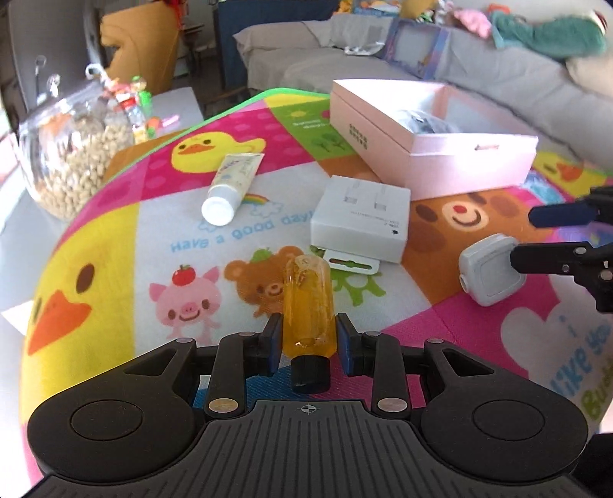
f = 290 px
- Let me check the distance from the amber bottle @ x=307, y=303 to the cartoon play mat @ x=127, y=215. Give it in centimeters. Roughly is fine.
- roughly 22 centimeters
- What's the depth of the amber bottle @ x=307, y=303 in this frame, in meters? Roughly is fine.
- roughly 0.14 meters
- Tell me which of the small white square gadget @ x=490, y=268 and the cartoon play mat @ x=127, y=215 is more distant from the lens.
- the cartoon play mat
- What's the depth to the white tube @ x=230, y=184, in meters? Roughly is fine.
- roughly 0.23 meters
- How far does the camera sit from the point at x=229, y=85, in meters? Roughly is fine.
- roughly 1.93 meters
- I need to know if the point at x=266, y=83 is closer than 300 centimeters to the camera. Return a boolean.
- true
